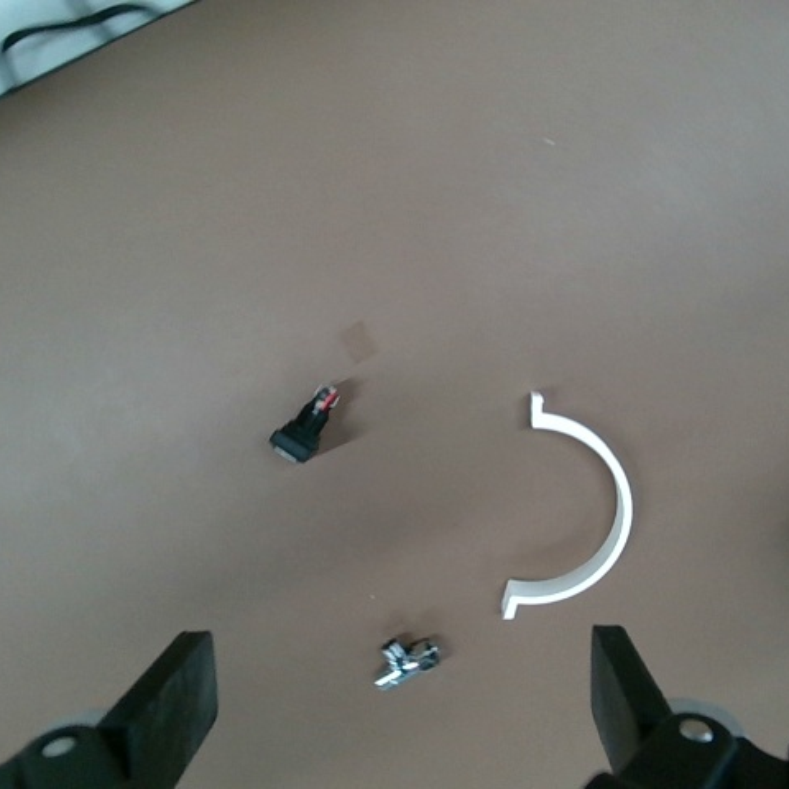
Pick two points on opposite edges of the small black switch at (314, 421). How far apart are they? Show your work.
Actual span ≈ 6.2 cm
Opposite edges: (282, 454), (338, 398)
Span in the image = √((338 − 282)² + (454 − 398)²) = 79 px
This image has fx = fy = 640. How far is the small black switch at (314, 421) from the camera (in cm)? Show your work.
Depth = focal length × actual span ÷ span in the image = 640 × 6.2 ÷ 79 = 50.2 cm
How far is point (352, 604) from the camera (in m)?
0.559
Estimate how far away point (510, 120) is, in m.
0.481
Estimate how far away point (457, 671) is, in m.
0.567
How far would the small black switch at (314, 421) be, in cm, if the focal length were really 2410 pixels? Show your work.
Depth = focal length × actual span ÷ span in the image = 2410 × 6.2 ÷ 79 = 189.1 cm
